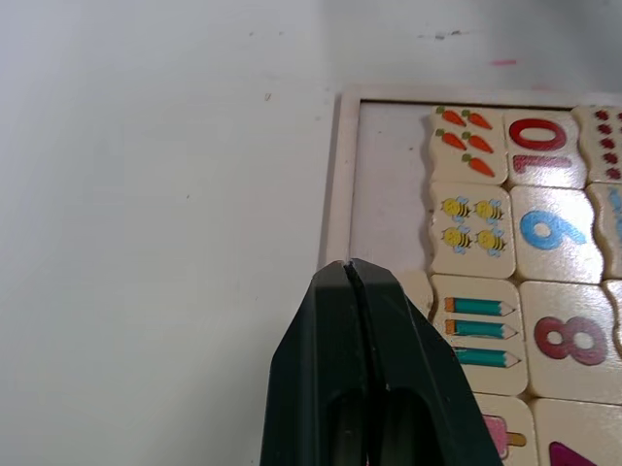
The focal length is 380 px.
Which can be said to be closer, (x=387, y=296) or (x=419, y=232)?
(x=387, y=296)

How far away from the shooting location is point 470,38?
17.7 centimetres

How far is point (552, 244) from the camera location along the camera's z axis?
12.9 centimetres

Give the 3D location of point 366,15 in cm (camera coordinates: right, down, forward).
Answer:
(2.7, -10.7, 18.7)

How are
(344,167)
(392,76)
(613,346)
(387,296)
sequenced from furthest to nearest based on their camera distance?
(392,76)
(344,167)
(613,346)
(387,296)

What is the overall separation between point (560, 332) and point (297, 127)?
120 millimetres

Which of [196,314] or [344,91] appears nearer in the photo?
[196,314]

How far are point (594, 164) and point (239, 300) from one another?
0.456 ft

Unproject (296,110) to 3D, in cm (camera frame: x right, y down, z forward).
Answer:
(-0.6, -5.2, 16.5)

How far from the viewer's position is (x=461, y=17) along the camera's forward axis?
0.183m

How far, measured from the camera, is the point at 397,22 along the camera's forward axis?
18.4 cm

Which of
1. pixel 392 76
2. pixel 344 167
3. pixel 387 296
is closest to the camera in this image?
pixel 387 296

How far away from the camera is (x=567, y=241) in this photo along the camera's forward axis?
12.9cm

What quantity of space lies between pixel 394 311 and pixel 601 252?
0.098 meters

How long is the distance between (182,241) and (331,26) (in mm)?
126

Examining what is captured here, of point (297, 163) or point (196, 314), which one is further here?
point (297, 163)

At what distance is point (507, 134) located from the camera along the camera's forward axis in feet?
0.490

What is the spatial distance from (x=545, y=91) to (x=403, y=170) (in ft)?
0.244

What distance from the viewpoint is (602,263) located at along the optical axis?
4.91 inches

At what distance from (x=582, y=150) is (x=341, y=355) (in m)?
0.139

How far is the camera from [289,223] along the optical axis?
14.1 cm

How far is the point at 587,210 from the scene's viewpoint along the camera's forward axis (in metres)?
0.133

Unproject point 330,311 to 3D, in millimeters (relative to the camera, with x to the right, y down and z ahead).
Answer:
(4, 15, 71)
